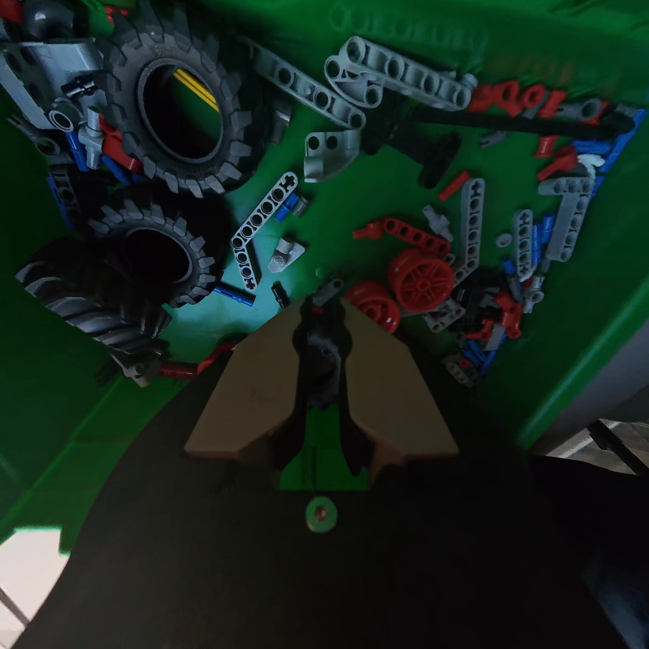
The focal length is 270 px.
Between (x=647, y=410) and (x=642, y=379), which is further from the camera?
(x=647, y=410)

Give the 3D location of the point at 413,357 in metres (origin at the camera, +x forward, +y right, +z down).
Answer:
(0.092, 0.030, 0.011)

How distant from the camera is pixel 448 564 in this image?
1.73 inches

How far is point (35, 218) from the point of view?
0.395 feet

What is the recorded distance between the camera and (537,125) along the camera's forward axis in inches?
4.61

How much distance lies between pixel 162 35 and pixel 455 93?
104 mm

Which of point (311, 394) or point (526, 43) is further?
point (311, 394)

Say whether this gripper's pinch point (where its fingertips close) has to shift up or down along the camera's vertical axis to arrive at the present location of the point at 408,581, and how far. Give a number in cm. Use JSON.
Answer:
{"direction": "down", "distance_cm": 5.5}

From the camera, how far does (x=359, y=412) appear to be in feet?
0.241

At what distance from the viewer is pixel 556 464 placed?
26.7 centimetres

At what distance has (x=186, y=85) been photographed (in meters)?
0.108

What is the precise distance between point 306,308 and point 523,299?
0.135m

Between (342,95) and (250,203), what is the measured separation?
0.060 m

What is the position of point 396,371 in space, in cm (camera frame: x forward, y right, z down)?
(8.7, 2.3, 1.5)

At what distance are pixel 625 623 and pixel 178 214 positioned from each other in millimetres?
363

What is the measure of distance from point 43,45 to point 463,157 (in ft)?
0.560

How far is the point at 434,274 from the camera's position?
146mm

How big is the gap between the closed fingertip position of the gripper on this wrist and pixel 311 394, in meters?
0.057

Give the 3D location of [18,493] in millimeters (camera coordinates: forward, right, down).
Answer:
(129, -145, 80)

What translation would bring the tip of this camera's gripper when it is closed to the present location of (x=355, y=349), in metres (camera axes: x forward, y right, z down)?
(-0.056, 0.011, 0.024)

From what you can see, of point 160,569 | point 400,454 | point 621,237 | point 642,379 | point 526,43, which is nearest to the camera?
point 160,569

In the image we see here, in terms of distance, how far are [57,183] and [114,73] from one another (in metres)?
0.065

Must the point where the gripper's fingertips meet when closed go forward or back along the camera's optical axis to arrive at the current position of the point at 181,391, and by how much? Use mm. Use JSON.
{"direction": "back", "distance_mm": 72}

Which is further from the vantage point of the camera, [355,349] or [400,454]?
[355,349]

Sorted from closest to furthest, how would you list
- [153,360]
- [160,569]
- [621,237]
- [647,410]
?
[160,569] → [621,237] → [153,360] → [647,410]

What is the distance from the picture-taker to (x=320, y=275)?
0.520 ft

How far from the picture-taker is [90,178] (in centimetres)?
12.3
